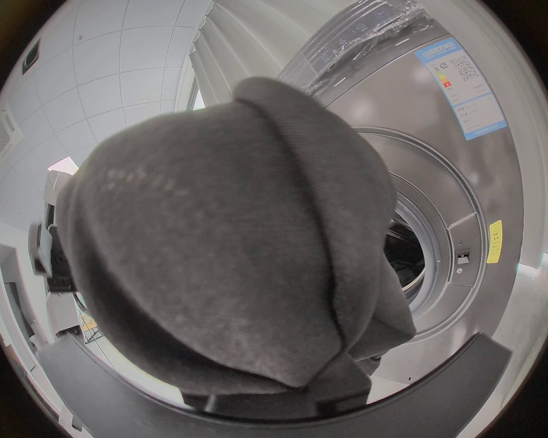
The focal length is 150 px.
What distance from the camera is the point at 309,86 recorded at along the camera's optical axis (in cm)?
16.3

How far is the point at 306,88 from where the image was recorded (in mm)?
168

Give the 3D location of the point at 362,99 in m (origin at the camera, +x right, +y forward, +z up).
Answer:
(0.106, 0.132, 0.144)

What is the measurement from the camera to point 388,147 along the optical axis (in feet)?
0.459

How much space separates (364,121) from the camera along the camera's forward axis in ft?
0.473

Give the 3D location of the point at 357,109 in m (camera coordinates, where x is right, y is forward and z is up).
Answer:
(0.103, 0.143, 0.136)

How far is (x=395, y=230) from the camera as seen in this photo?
15.63 inches

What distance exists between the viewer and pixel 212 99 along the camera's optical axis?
3.327 feet

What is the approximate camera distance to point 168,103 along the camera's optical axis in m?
1.666

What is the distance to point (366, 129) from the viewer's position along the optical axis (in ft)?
0.483

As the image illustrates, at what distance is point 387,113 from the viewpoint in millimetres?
121

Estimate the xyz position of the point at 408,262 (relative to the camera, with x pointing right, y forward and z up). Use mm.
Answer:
(442, 373, -143)
